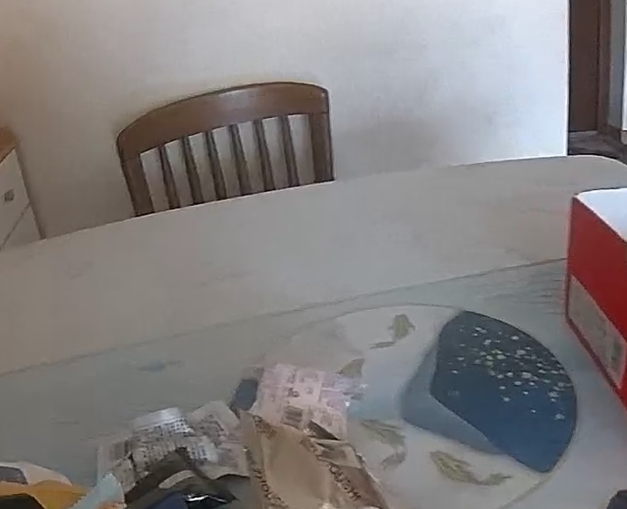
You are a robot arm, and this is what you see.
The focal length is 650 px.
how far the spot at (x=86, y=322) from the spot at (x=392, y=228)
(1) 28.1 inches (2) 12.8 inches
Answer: 2
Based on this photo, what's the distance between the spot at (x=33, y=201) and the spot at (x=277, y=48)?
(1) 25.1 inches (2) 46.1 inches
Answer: 1
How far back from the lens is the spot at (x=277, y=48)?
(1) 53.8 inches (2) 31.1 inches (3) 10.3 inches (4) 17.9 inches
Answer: 1
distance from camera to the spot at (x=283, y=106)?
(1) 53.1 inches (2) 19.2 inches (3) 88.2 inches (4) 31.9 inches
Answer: 1
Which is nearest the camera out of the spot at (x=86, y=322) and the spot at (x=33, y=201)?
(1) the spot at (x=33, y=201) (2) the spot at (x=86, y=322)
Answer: 2
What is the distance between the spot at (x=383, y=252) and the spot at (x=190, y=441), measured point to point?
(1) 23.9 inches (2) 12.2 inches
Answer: 2
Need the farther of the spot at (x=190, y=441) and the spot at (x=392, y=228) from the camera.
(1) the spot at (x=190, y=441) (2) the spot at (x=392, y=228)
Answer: 2
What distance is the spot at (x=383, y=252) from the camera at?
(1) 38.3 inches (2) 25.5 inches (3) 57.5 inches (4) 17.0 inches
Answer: 2
